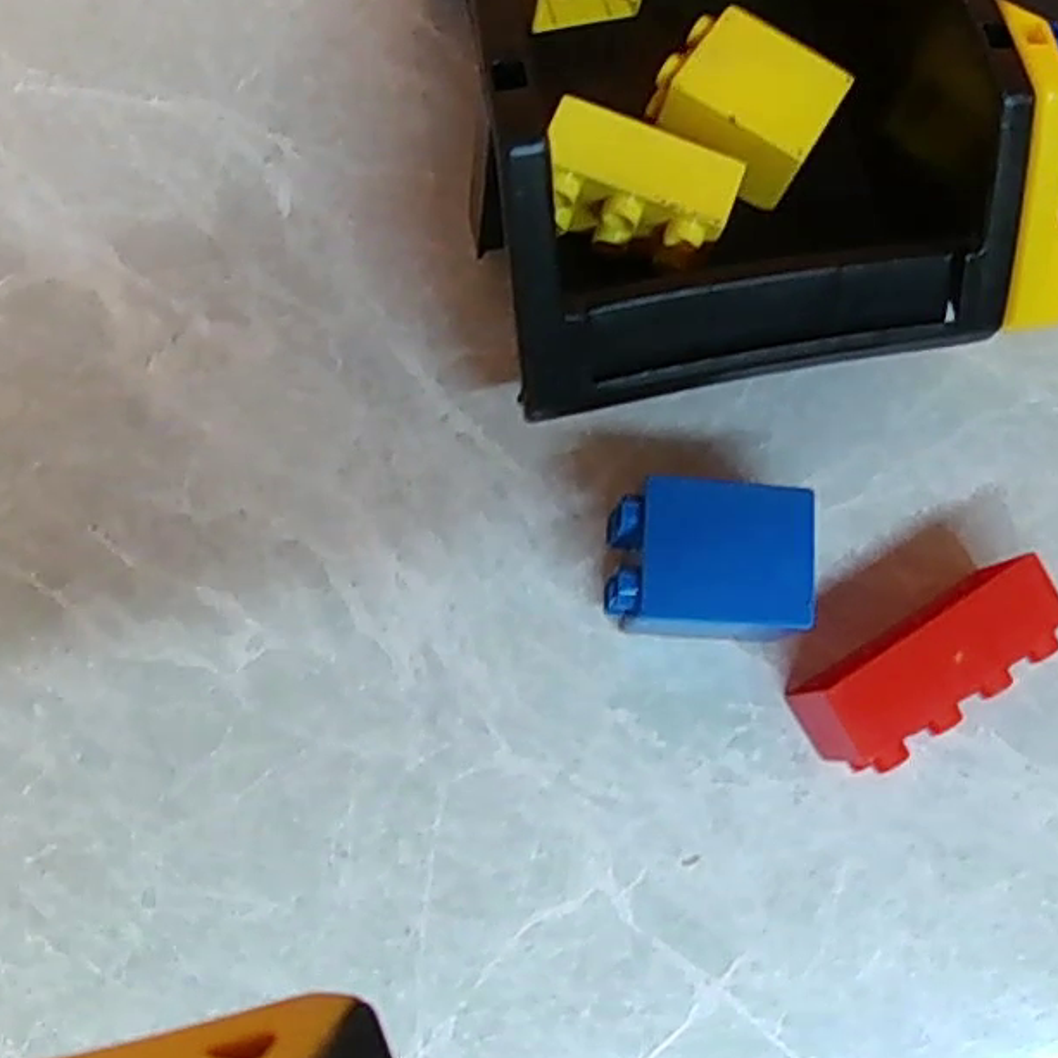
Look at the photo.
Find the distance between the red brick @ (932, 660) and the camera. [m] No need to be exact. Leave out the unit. 0.26
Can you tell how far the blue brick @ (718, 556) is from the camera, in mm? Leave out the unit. 252
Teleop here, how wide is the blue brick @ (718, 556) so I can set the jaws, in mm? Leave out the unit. 35
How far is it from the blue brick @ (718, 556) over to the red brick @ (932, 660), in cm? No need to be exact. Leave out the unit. 5
